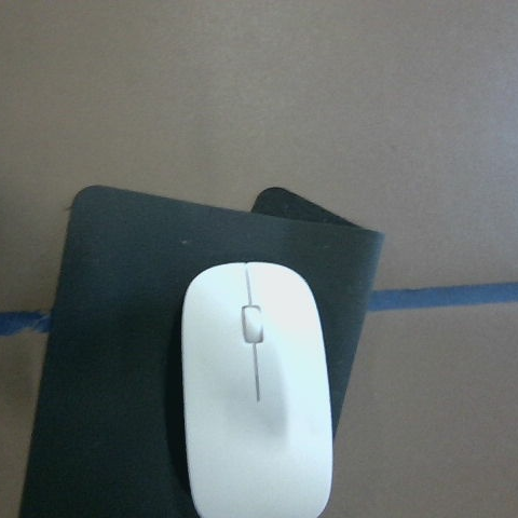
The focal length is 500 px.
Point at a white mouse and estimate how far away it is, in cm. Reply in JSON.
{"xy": [257, 391], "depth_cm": 19.6}
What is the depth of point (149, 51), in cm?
23.6
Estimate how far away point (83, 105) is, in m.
0.23
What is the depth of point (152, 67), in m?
0.24
